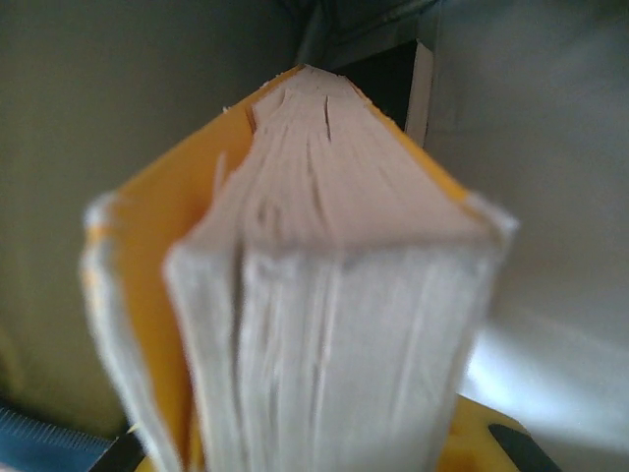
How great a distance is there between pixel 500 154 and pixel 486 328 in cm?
11.5

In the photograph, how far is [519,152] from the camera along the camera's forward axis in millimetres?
244

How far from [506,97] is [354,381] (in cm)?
26.5

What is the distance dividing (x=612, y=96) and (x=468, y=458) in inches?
8.93

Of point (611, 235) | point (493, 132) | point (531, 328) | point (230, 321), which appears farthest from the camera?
point (493, 132)

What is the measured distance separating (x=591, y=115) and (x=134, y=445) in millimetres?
254

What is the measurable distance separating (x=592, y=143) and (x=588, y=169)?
14 millimetres

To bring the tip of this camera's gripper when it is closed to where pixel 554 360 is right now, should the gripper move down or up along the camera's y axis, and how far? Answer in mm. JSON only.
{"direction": "down", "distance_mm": 32}

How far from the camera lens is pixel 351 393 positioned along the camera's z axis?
54 mm

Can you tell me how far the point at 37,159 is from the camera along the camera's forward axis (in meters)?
0.23

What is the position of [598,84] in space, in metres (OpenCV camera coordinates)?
(0.154, -0.085, 0.209)

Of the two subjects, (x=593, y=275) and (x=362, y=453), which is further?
(x=593, y=275)

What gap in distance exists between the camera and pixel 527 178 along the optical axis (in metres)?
0.24

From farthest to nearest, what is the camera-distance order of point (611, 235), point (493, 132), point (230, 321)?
point (493, 132) → point (611, 235) → point (230, 321)

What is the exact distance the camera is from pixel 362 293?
51 mm

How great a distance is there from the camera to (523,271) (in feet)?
0.77

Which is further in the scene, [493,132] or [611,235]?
[493,132]

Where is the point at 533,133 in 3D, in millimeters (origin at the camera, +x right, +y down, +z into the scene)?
(135, -66, 238)

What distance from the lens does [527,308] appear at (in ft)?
0.75

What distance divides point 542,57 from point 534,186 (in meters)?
0.08

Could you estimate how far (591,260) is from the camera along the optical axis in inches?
7.94

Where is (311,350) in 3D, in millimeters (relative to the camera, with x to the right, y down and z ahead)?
(0, 15, 52)

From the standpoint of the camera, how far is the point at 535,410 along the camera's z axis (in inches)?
8.60

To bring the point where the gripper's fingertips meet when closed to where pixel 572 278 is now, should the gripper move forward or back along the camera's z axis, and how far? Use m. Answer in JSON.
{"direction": "forward", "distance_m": 0.116}

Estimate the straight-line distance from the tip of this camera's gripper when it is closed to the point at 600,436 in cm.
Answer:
18.0

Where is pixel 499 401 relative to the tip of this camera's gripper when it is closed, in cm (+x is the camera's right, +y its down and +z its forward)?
(11.2, 6.5, 14.5)

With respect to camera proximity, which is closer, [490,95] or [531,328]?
[531,328]
